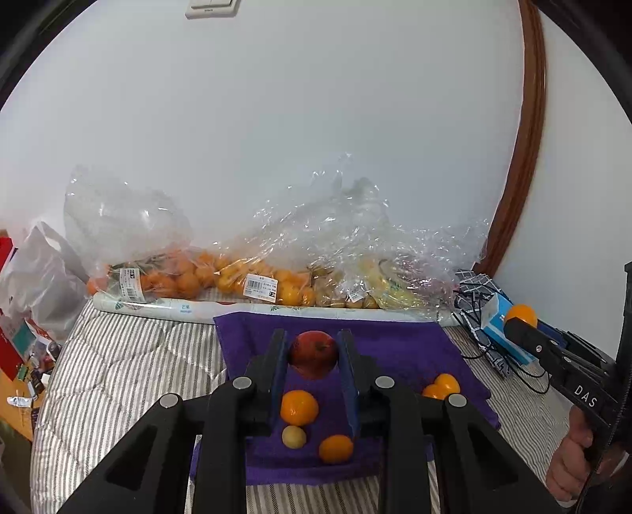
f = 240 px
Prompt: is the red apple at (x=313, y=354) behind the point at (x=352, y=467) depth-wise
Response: no

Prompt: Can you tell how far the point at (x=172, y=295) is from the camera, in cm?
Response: roughly 32.0 cm

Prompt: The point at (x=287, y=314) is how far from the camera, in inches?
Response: roughly 13.0 in

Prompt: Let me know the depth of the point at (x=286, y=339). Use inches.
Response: roughly 4.4 in

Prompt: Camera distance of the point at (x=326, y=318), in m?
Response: roughly 0.334 m

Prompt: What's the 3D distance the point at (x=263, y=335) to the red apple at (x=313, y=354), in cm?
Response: roughly 21.3 cm

